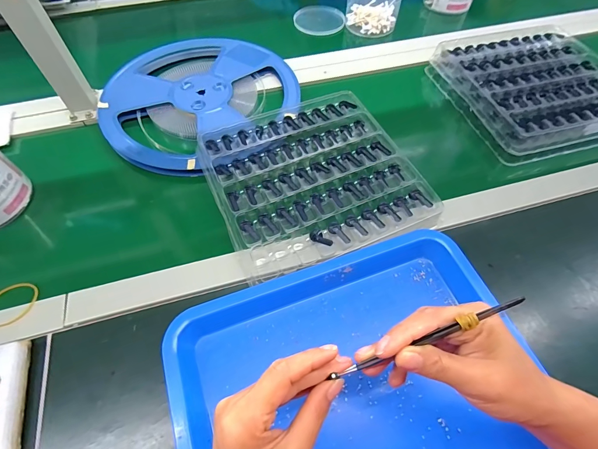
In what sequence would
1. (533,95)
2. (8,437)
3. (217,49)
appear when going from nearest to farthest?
(8,437) → (533,95) → (217,49)

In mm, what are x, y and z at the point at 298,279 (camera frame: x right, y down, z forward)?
(0, 61, 365)

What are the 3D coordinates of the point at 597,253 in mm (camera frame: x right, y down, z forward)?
(363, 35, 397)

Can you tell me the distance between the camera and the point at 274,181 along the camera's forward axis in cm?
43.1

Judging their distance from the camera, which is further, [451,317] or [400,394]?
[400,394]

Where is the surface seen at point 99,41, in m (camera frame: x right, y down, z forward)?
(-0.600, -0.552, 0.983)

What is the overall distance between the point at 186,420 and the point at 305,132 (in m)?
0.38

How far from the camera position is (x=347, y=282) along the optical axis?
37.1cm

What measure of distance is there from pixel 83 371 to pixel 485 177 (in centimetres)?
61.3

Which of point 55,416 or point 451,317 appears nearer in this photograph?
point 451,317

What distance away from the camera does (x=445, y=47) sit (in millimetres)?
572

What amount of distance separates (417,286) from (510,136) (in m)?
0.28

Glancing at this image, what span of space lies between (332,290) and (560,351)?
0.811 ft

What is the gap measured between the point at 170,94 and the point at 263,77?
6.36 inches

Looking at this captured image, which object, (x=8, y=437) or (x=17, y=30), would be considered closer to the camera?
(x=8, y=437)

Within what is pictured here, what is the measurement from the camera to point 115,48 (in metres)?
1.02

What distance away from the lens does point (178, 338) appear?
12.60 inches

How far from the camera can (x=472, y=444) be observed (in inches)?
11.73

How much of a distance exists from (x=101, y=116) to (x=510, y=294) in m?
0.62

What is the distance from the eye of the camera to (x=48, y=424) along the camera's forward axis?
0.31 m

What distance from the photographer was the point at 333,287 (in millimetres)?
367

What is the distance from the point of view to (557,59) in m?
0.56

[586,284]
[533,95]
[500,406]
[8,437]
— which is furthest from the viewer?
[533,95]
